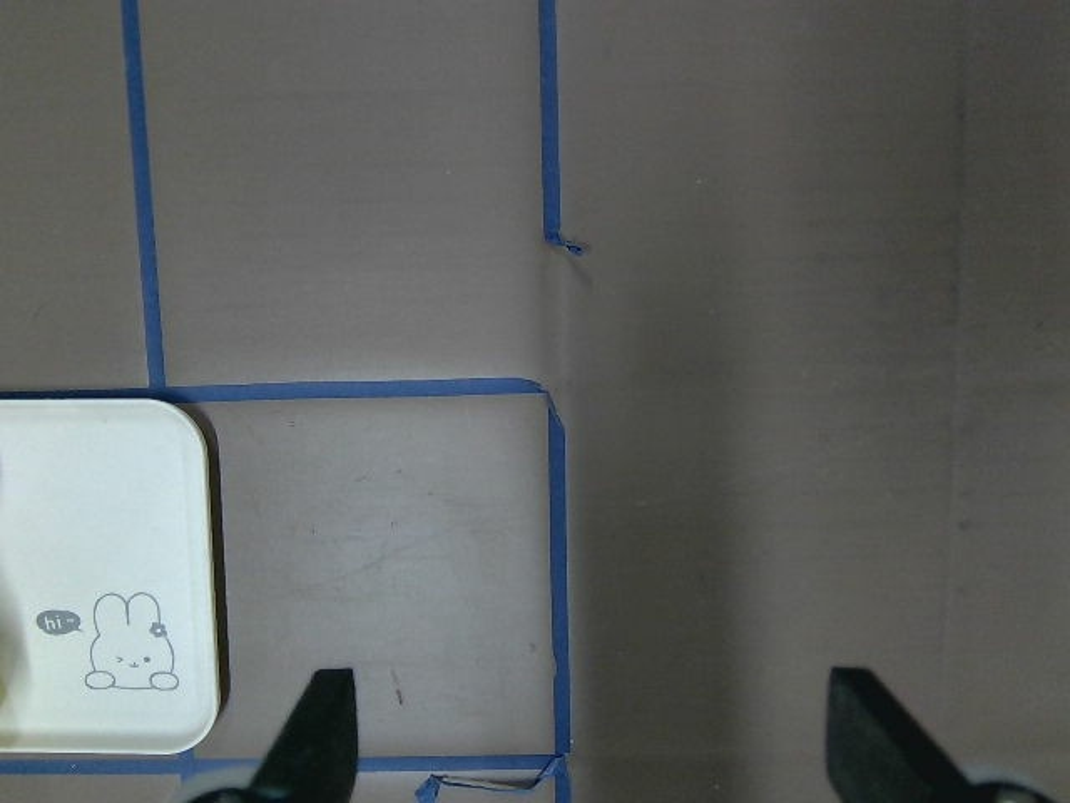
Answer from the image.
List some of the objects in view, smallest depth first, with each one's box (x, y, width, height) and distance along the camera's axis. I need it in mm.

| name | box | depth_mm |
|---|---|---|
| blue tape | [538, 0, 45, 256] | 448 |
| blue tape | [0, 378, 545, 25] | 466 |
| white plastic tray | [0, 400, 219, 353] | 486 |

